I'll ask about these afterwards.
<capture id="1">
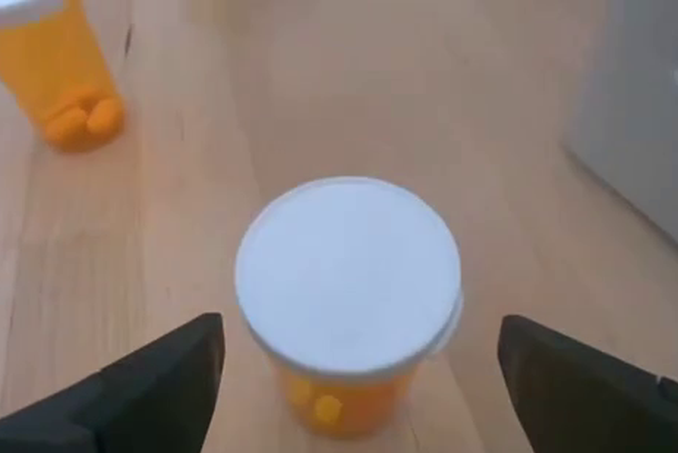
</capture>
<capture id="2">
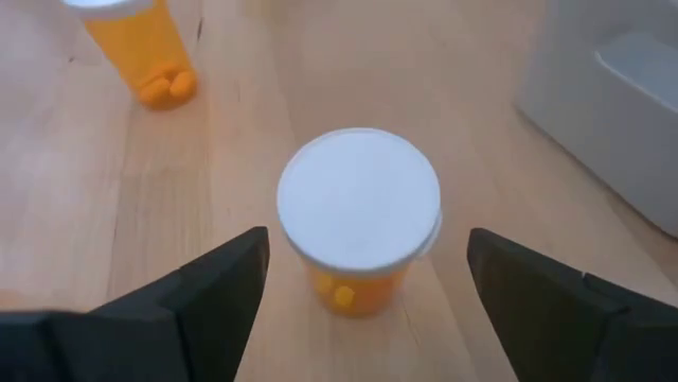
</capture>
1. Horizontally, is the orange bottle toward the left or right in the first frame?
Left
